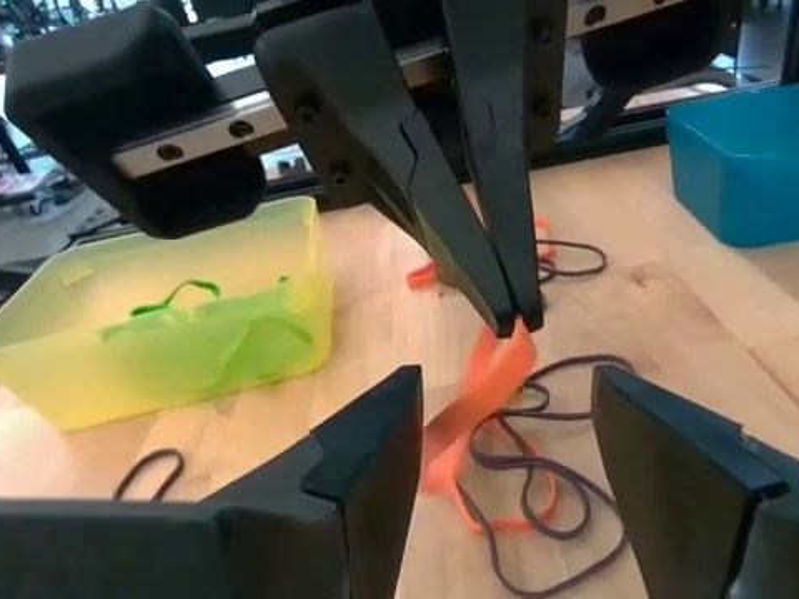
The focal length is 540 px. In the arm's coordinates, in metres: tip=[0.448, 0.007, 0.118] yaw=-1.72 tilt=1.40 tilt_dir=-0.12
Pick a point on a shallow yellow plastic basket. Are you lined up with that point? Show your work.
Shallow yellow plastic basket: at (99, 365)
Going straight down, the gripper lands: below the picture
Gap right in the picture ≈ -0.220 m
Gap up in the picture ≈ 0.146 m
Picture right, in the arm's axes = (cos(yaw), sin(yaw)) = (cos(-1.72), sin(-1.72)) = (-0.149, -0.989)
Picture up, in the arm's axes = (-sin(yaw), cos(yaw)) = (0.989, -0.149)
Move = gap right · picture right + gap up · picture up = -0.220 · (-0.149, -0.989) + 0.146 · (0.989, -0.149) = (0.177, 0.196) m
Target = tip + move = (0.448, 0.007) + (0.177, 0.196) = (0.625, 0.203) m
Length of the move = √(0.177² + 0.196²) = 0.264 m
Lined up (within 0.02 m)? 0.264 ≥ 0.02, so no
